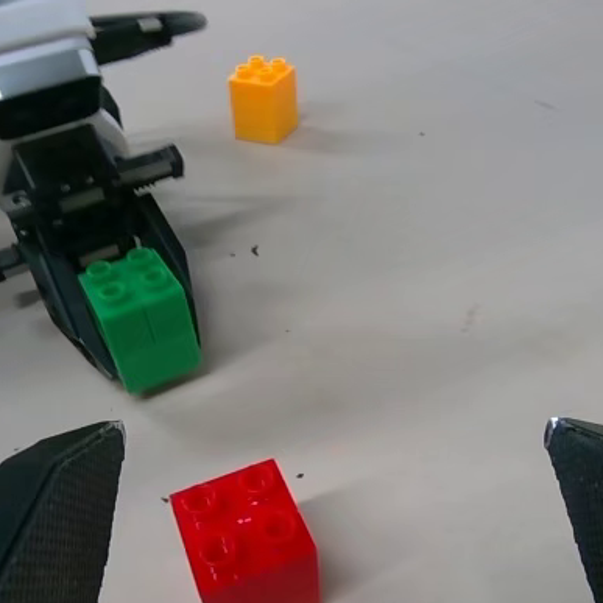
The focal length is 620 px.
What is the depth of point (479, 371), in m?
0.23
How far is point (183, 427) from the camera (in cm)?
21.9
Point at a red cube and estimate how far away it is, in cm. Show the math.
Position in the image: (250, 549)
Endpoints: (192, 574), (307, 530)
Span in the image = √((307 - 192)² + (574 - 530)²) = 123 px
Actual span ≈ 2.9 cm
Depth = focal length × actual span / span in the image = 620 × 2.9 / 123 = 14.6 cm
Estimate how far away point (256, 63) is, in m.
0.36
